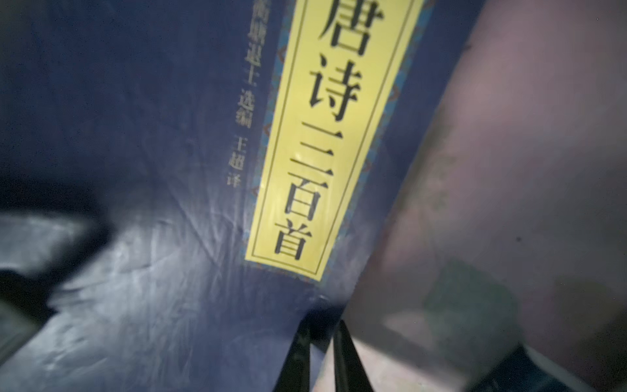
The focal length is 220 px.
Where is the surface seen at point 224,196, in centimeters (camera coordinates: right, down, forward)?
(-2.8, -0.1, 7.0)

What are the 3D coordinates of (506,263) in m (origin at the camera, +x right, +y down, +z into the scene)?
(0.065, 0.020, 0.074)

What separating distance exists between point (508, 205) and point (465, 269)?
0.024 metres

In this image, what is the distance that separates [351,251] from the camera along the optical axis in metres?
0.078

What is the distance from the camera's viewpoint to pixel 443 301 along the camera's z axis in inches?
3.26

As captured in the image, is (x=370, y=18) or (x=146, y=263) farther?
(x=146, y=263)

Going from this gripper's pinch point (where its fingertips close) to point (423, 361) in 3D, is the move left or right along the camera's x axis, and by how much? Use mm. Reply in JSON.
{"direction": "right", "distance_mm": 44}

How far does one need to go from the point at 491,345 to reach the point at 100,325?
5.77 inches

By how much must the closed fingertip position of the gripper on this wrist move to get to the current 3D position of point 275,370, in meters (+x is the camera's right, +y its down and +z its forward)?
(-0.019, 0.025, 0.008)

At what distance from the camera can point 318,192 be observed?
6.9cm

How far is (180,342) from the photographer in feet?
0.307

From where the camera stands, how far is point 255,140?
0.208 feet

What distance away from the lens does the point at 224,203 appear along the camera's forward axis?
71mm

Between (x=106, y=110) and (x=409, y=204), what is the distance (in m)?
0.098

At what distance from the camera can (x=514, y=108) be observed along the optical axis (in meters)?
0.066

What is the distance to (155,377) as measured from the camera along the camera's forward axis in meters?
0.100

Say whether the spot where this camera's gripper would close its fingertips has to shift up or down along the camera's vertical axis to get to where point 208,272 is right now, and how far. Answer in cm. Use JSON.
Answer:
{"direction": "up", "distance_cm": 2.5}

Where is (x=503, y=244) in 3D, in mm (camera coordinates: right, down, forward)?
(63, 14, 73)

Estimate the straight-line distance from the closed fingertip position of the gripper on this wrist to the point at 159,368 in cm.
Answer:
7.2

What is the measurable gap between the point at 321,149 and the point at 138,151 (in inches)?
2.10

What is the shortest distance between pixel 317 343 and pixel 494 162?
0.301 feet

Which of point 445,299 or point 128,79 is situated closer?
point 128,79

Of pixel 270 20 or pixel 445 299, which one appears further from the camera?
pixel 445 299

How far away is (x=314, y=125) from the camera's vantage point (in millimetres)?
61

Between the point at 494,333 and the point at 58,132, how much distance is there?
0.152 metres
